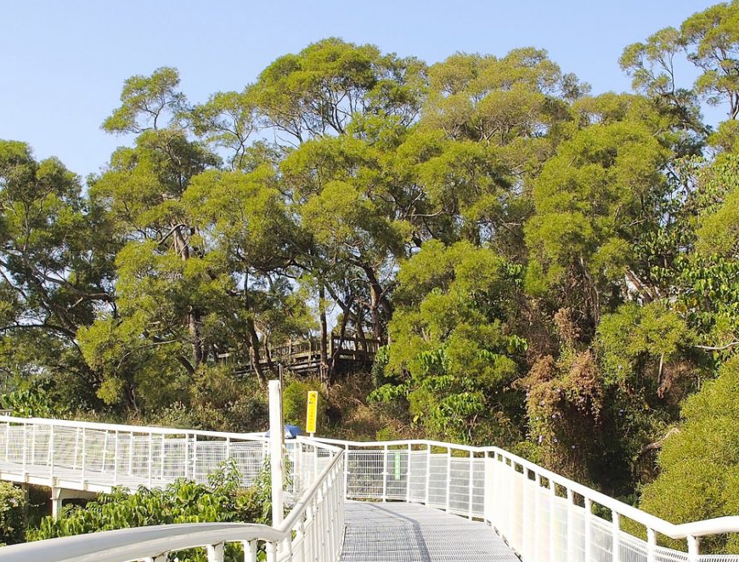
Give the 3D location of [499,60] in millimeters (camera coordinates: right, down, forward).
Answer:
(4354, -7325, 34750)

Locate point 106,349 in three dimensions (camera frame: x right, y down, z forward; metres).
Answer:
(-6.87, 1.80, 26.65)

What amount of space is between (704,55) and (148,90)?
19.3 meters

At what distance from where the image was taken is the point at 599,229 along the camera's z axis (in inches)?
1029

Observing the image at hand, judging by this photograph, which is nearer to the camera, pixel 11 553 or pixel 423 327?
pixel 11 553

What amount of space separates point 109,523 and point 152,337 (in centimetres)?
1513

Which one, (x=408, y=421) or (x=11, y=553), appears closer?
(x=11, y=553)

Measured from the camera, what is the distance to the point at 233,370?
2876 cm

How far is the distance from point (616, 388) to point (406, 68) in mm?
16614

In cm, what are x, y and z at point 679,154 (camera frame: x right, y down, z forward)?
(965, -391, 3195)

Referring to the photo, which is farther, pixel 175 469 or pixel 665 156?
pixel 665 156

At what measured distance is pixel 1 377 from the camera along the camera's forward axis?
35.1m

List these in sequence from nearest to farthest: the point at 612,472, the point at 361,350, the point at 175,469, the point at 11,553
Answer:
the point at 11,553, the point at 175,469, the point at 612,472, the point at 361,350

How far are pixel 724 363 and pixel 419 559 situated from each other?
6644 mm

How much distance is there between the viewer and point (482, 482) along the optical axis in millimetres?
17777

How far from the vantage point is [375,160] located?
29989 millimetres

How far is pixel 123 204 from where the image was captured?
98.8 feet

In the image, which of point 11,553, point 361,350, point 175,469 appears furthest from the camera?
point 361,350

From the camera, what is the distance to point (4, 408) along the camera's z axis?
2949 cm

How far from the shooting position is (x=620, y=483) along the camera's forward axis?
24823 millimetres

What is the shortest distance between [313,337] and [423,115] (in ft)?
26.6

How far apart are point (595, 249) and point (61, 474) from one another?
1407cm

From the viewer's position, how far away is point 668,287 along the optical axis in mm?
25938
